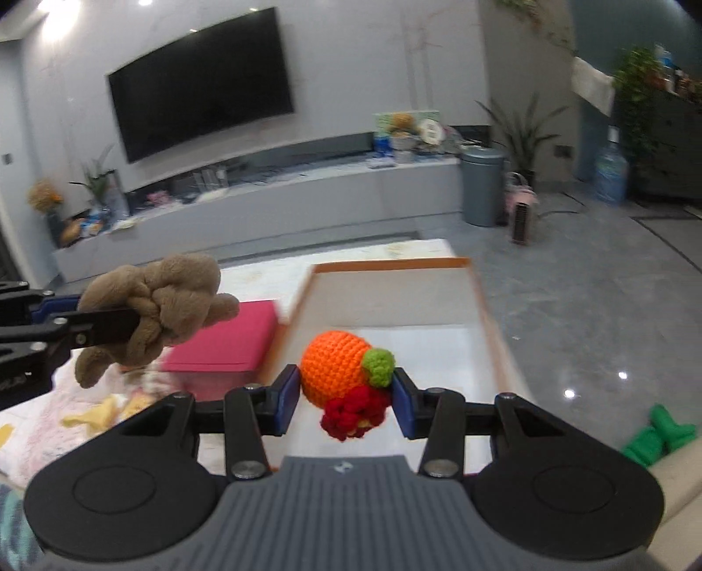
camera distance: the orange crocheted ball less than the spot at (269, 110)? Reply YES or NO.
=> YES
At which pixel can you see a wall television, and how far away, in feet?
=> (200, 81), 4.7 ft
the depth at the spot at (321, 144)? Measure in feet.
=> Depth: 6.0 ft.
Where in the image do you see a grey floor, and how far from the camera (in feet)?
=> (592, 298), 3.3 ft
